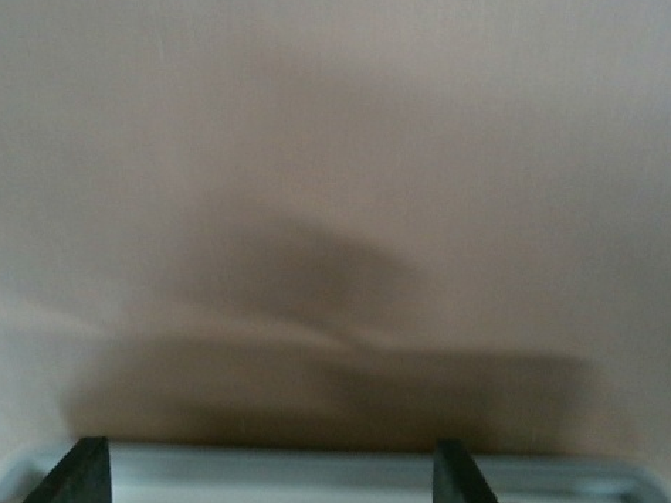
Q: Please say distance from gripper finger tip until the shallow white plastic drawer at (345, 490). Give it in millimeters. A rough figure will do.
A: 78 millimetres
